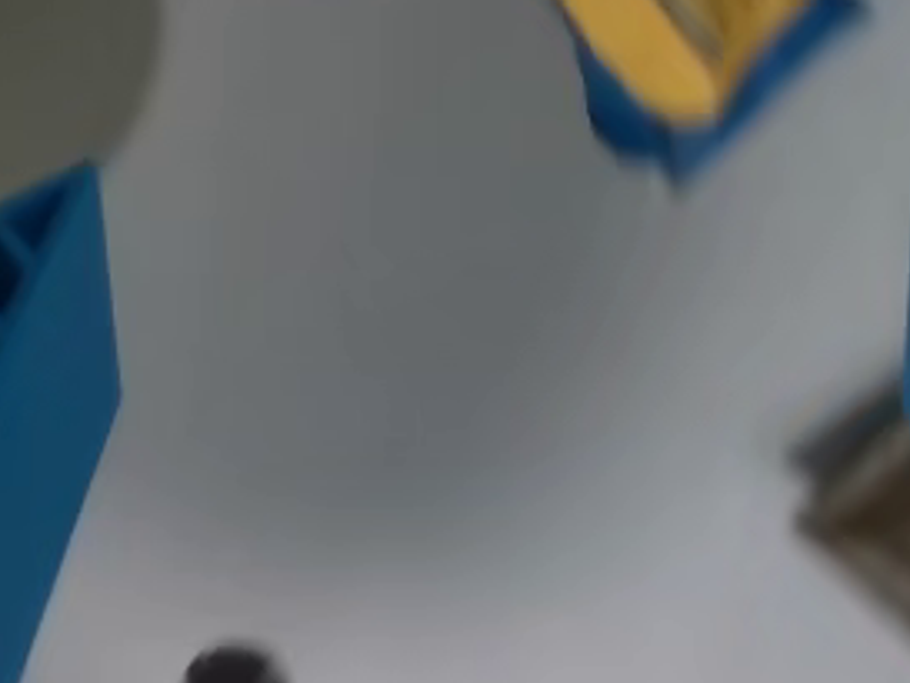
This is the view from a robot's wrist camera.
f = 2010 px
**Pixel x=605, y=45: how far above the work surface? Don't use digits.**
Three centimetres

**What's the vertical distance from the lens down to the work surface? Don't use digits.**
Twenty-nine centimetres

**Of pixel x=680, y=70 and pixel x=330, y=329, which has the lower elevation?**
Pixel x=330, y=329

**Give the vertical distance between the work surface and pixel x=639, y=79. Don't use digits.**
Three centimetres

